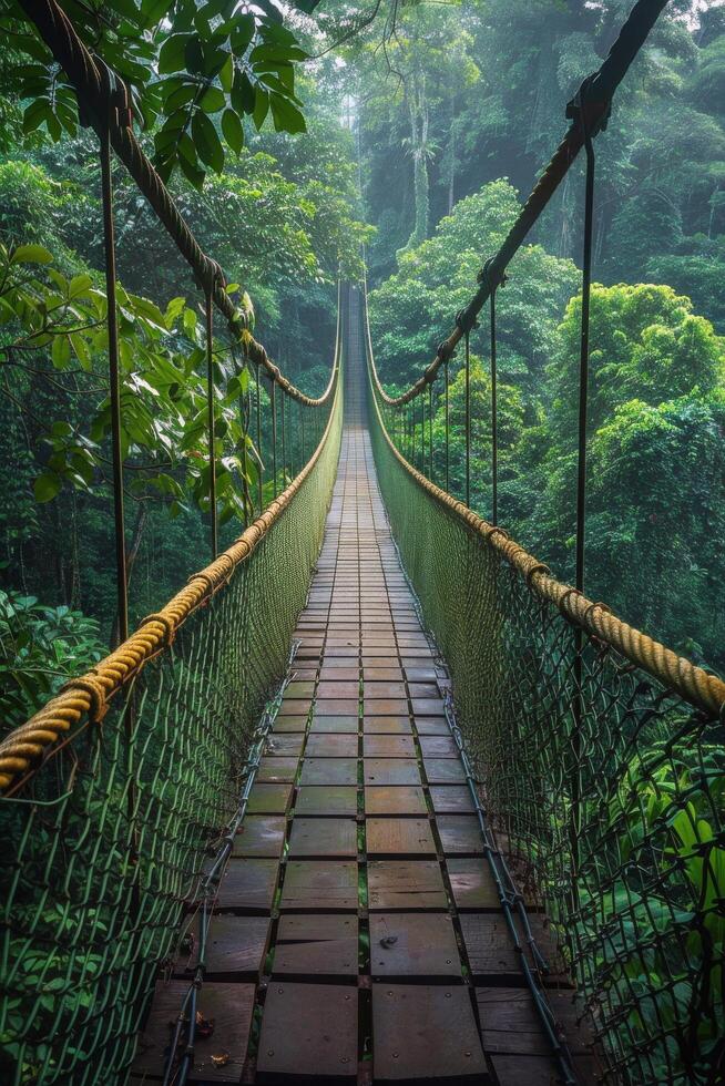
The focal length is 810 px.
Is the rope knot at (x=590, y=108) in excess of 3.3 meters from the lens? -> Nope
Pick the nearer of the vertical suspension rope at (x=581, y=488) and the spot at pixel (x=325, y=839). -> The vertical suspension rope at (x=581, y=488)
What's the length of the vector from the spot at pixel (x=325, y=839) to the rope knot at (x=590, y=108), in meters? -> 2.184 meters
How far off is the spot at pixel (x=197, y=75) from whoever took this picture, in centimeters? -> 164.1 centimeters
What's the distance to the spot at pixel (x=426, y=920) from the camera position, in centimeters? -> 215.1 centimeters
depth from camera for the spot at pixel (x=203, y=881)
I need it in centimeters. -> 227.5 centimeters
